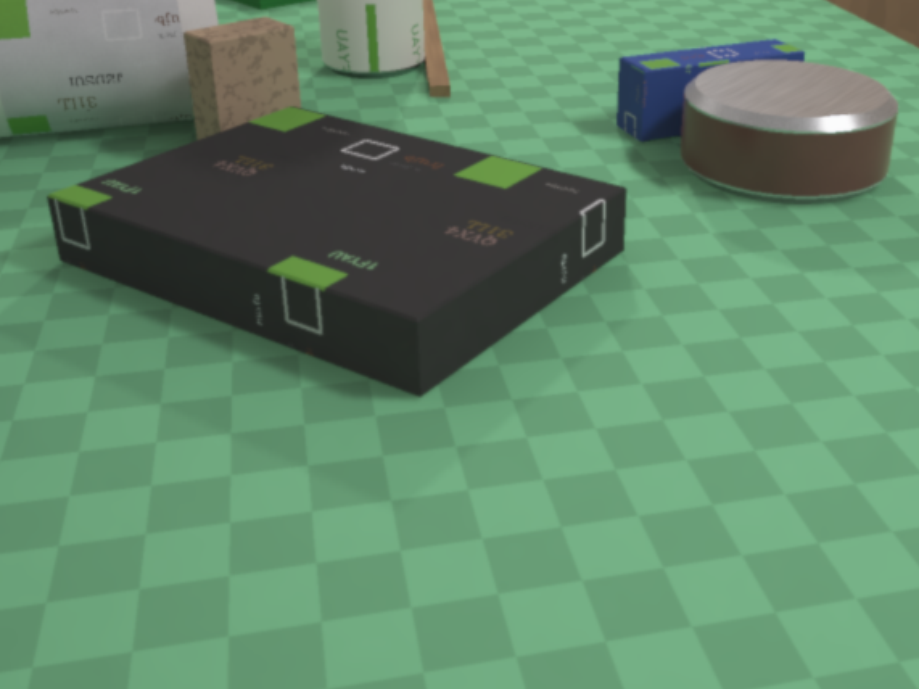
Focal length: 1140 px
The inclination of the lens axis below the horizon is 30°.
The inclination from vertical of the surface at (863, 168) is 0°.
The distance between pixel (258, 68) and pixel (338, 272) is 17 cm.
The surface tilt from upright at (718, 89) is 90°.
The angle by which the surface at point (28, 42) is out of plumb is 25°.
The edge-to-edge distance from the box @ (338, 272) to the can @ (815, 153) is 7 cm.
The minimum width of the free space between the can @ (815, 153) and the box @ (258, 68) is 16 cm.
